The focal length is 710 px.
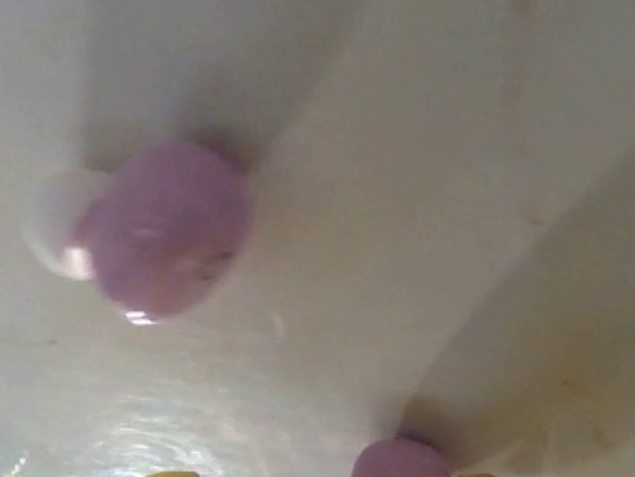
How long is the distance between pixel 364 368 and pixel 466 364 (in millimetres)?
13

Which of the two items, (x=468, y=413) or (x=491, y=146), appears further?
(x=468, y=413)

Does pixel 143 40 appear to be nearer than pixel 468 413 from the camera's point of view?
Yes

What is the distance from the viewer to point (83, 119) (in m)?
0.078

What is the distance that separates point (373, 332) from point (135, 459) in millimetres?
61

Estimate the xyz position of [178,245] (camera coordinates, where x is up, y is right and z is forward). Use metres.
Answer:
(-0.001, -0.014, 0.070)

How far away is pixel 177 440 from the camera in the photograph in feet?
0.381

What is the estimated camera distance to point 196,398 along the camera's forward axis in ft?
0.349

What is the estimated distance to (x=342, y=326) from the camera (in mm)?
87

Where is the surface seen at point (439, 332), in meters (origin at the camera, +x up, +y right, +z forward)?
(-0.011, 0.014, 0.083)

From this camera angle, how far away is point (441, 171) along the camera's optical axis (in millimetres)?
69

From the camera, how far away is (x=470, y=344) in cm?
8.3

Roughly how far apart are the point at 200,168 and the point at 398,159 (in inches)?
0.78

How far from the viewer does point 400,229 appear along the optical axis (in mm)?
75

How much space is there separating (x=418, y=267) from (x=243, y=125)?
2.4 centimetres

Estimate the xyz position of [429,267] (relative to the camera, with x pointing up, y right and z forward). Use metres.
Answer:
(-0.003, 0.012, 0.077)

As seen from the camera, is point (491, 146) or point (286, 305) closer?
point (491, 146)

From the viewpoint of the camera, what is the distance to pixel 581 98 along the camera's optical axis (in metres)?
0.060

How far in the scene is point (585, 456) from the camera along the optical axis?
89 mm
